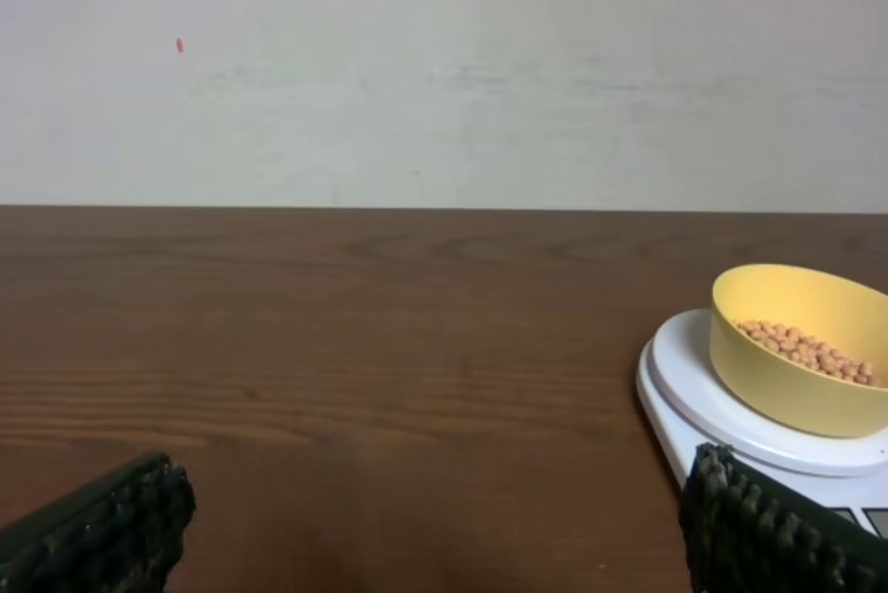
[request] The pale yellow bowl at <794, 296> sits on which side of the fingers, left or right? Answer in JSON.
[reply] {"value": "right"}
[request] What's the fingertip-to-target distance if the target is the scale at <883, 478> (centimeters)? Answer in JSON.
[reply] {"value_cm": 30}
